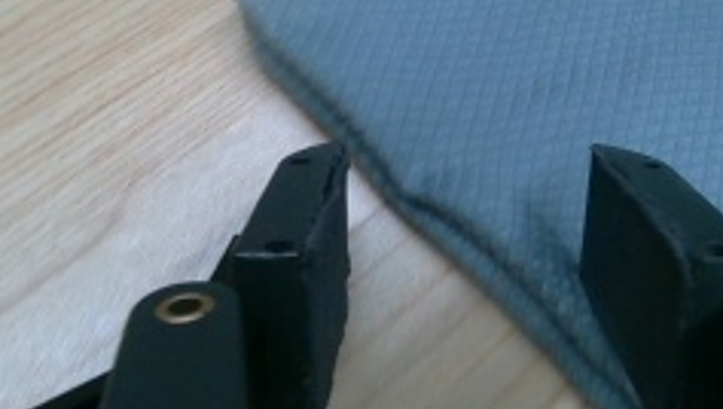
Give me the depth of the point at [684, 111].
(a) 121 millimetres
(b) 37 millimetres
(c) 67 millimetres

a

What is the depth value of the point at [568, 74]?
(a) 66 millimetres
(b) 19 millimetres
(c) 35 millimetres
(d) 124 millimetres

d

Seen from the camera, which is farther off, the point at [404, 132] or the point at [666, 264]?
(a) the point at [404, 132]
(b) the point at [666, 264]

a

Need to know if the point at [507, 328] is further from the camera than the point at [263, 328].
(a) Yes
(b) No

a

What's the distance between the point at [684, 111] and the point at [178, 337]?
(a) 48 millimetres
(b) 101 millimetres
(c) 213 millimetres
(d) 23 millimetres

b

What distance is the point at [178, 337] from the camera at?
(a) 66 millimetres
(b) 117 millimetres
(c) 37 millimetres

a

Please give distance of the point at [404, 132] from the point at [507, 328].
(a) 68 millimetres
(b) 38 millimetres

b

